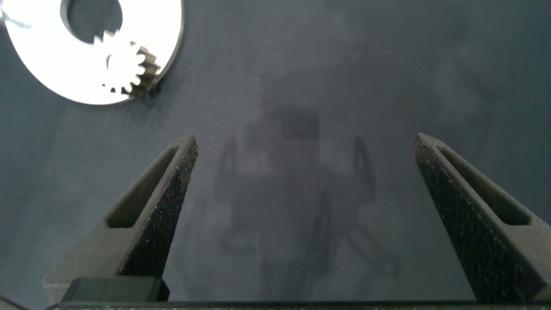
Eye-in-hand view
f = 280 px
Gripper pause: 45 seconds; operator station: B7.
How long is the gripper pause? The gripper pause is 45 seconds.
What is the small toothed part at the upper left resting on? It is resting on a pale round disc with a hole in it, near the disc's edge.
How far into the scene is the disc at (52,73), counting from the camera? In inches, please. Roughly 8.8 inches from the viewpoint.
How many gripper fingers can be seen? Two fingers
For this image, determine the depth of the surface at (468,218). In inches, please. Depth: 3.4 inches.
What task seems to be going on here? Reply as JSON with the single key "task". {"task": "handling or assembling mechanical parts with a gripper"}
